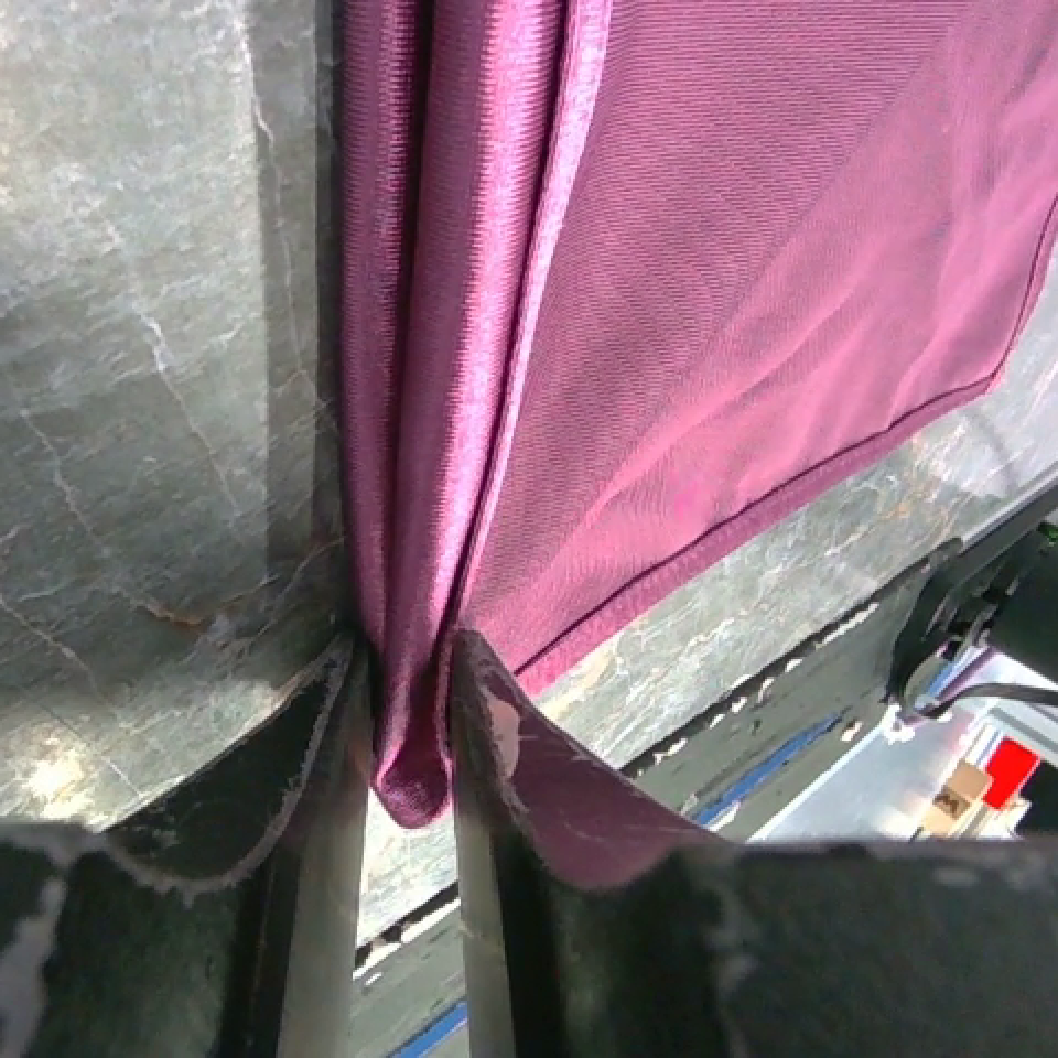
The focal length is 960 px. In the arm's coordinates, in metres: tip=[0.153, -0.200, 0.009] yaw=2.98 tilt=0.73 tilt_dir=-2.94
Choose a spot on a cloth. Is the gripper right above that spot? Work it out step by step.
Cloth: at (702, 203)
Going straight down, the gripper lands at: (403, 650)
Gap right in the picture ≈ 0.062 m
Gap up in the picture ≈ 0.056 m
Picture right, in the arm's axes = (cos(yaw), sin(yaw)) = (cos(2.98), sin(2.98)) = (-0.987, 0.161)
Picture up, in the arm's axes = (-sin(yaw), cos(yaw)) = (-0.161, -0.987)
Move = gap right · picture right + gap up · picture up = 0.062 · (-0.987, 0.161) + 0.056 · (-0.161, -0.987) = (-0.070, -0.045) m
Goal = tip + move = (0.153, -0.200) + (-0.070, -0.045) = (0.083, -0.245) m
Length of the move = √((-0.070)² + (-0.045)²) = 0.083 m
Lined up (within 0.02 m)? 0.083 ≥ 0.02, so no
